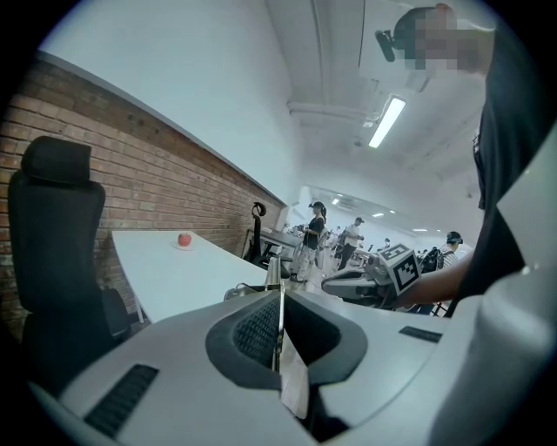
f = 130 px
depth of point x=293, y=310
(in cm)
Looks like 8.7 centimeters.

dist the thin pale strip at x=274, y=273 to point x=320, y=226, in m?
The distance is about 2.504 meters.

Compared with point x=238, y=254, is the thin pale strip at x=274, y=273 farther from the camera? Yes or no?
No

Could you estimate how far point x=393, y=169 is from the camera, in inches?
Somewhere near 100.7 inches.

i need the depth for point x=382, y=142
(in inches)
84.1 inches from the camera.

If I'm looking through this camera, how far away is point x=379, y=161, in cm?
The depth is 267.2 centimeters.

